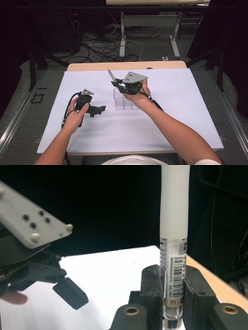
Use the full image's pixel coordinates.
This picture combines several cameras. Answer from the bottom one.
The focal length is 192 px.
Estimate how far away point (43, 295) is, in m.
0.32
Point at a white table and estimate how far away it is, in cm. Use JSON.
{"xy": [106, 270], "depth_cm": 41.5}
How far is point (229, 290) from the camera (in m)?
0.49
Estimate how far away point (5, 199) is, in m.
0.15
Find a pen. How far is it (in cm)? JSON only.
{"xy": [175, 244], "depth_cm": 8.7}
